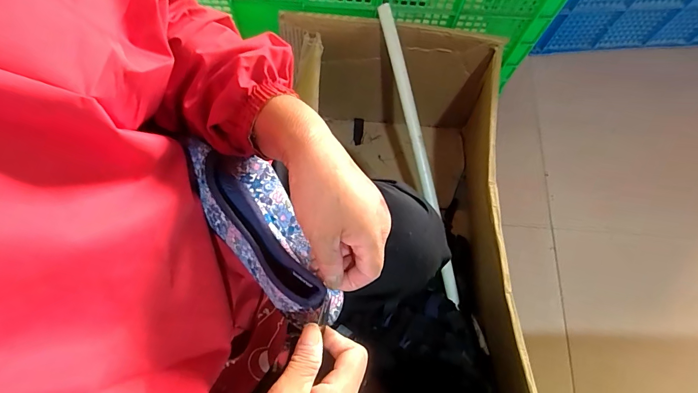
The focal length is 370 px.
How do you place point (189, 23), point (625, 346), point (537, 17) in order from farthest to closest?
1. point (625, 346)
2. point (537, 17)
3. point (189, 23)

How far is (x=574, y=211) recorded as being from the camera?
0.905 m

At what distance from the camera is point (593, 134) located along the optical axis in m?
0.912

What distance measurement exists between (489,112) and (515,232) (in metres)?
0.353

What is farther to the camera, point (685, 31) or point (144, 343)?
point (685, 31)

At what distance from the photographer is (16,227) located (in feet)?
0.613

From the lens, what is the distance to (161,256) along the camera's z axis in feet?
0.973

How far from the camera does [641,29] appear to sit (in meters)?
1.019

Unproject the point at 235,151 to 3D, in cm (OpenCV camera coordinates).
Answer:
(-10.6, -4.3, 34.7)

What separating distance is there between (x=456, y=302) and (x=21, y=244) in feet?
2.384

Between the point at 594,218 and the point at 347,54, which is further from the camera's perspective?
the point at 594,218

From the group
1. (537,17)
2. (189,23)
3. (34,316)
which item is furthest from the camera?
(537,17)

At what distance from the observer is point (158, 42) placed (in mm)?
278

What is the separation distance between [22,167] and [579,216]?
101.3 centimetres

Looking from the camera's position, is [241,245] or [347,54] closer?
[241,245]

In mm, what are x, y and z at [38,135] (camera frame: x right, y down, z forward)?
(-160, -31, 190)

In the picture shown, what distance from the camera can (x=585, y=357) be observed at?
80.8 cm

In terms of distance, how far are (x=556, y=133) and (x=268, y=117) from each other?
0.876 m

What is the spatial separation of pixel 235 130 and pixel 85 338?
179mm

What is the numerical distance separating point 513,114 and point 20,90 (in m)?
1.004

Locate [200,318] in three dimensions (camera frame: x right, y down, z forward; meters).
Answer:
(-0.132, 0.108, 0.331)

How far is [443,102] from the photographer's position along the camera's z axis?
88.2 centimetres

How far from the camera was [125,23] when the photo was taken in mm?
271
